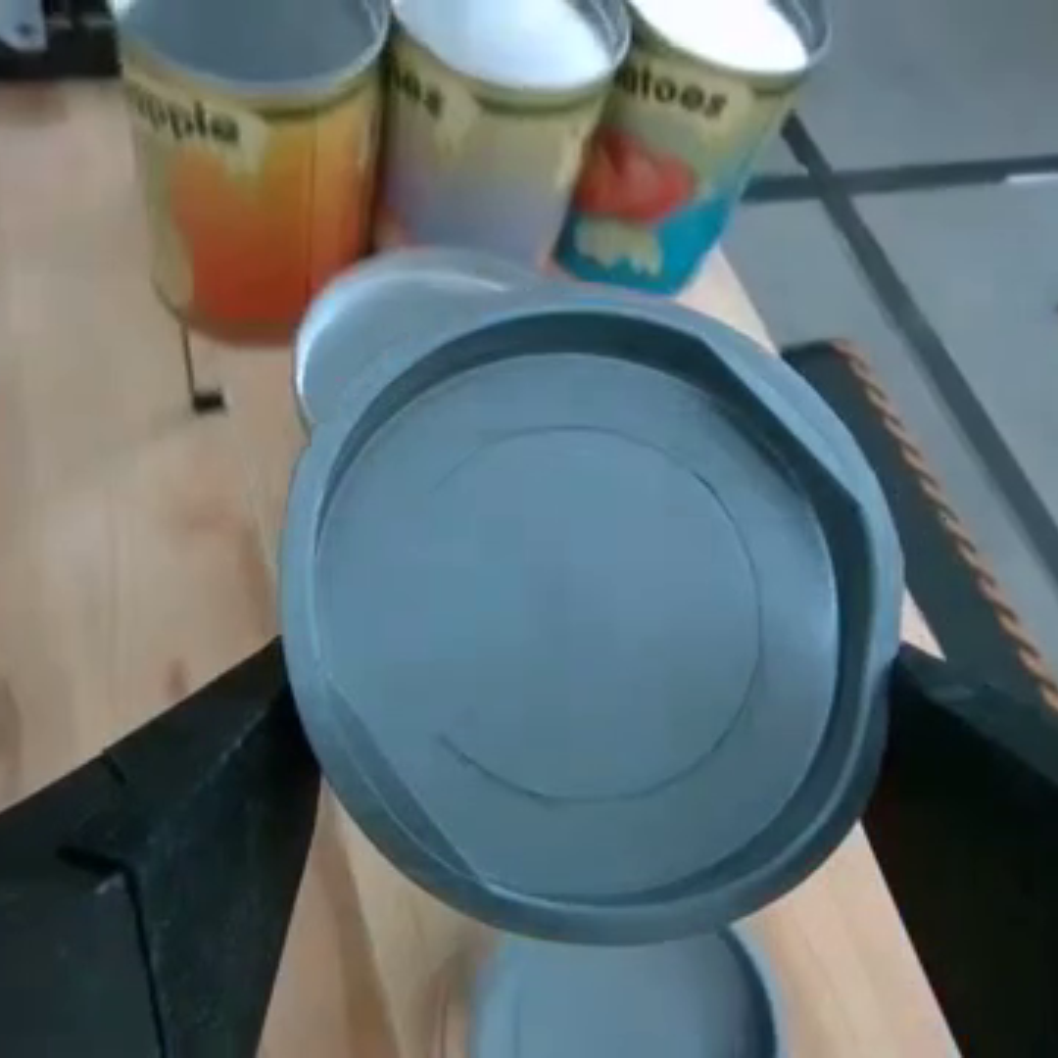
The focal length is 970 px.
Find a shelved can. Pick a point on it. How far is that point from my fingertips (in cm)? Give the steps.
Where the fingertips would meet: at (612, 692), depth ≈ 10.9 cm
Shelved can: at (501, 63), depth ≈ 24.8 cm
Ahead = object depth - fingertip depth = 24.8 - 10.9 = 13.9 cm
Right of the fingertips ≈ -1.5 cm
Down from the fingertips ≈ -13.9 cm
Distance = sqrt(ahead^2 + right^2 + down^2) = sqrt(13.9^2 + (-1.5)^2 + (-13.9)^2) = 19.7 cm
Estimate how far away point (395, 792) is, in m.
0.093
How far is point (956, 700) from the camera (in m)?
0.087
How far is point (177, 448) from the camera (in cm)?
44.5
